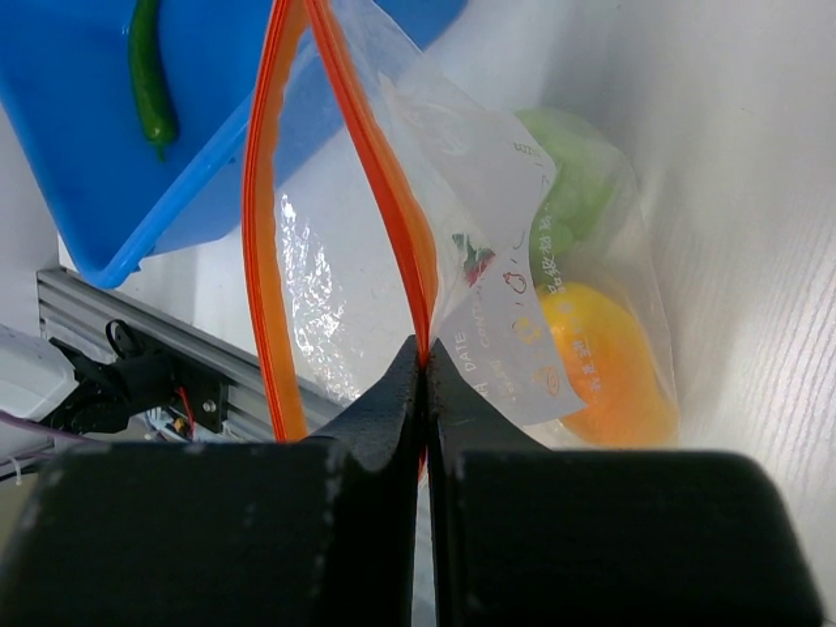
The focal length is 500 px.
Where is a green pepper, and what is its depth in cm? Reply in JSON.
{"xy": [158, 118], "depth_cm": 46.1}
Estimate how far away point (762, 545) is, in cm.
2.8
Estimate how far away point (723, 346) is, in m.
0.284
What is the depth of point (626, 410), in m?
0.287
